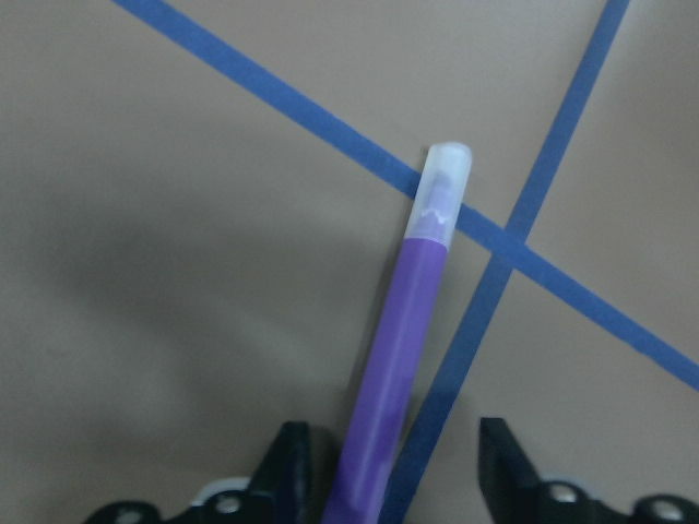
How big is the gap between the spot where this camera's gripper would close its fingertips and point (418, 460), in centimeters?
1.1

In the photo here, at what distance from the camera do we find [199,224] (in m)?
0.15

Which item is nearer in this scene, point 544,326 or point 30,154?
point 30,154

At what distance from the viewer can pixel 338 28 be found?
7.08 inches

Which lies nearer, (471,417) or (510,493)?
(510,493)

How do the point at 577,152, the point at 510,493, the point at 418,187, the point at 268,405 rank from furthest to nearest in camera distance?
the point at 577,152
the point at 418,187
the point at 268,405
the point at 510,493

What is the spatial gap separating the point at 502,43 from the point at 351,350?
136 mm

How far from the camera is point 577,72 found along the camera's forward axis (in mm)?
210

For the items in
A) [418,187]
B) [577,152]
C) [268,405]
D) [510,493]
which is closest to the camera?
[510,493]

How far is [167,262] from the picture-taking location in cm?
14.9

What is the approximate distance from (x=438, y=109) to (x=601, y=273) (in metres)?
0.09

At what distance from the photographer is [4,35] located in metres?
0.15

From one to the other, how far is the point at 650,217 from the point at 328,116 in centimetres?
14.0

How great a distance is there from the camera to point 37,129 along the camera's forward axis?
14.5cm

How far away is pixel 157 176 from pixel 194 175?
0.035 feet

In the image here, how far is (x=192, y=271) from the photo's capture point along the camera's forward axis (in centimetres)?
15.1

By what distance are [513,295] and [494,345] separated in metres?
0.02

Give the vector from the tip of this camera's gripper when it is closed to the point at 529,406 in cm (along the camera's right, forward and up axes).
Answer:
(4.9, 1.7, 0.8)

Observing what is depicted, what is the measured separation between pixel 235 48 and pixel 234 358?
0.10m

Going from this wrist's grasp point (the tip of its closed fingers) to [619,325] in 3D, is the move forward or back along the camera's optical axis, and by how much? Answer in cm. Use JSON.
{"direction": "forward", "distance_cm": 3.4}

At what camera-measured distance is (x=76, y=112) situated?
0.15 m

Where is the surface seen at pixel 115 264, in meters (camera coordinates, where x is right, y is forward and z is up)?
(-0.068, 0.145, 0.000)

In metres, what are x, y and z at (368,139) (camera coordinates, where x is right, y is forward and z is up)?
(0.006, 0.176, 0.043)

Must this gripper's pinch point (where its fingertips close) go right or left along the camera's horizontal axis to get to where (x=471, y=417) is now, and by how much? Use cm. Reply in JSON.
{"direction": "right", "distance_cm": 2.7}

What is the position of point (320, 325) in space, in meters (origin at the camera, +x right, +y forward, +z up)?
(-0.010, 0.160, -0.020)

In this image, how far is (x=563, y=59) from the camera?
209mm

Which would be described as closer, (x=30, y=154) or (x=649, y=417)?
(x=30, y=154)
